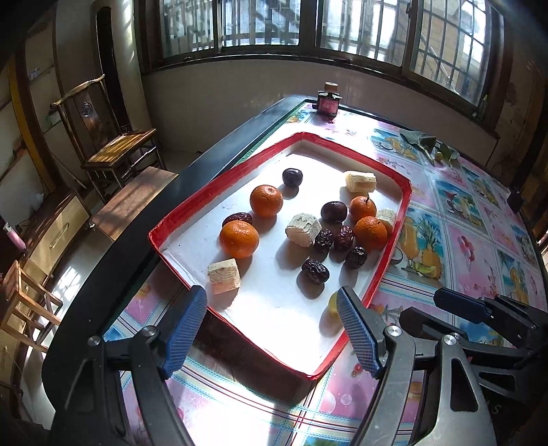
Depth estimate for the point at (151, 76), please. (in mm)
1126

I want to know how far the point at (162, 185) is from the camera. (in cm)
69.5

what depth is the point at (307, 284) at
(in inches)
7.3

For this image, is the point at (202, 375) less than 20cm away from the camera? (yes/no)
Yes.

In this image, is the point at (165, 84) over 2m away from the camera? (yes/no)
No.

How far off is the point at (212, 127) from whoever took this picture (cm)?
140.3

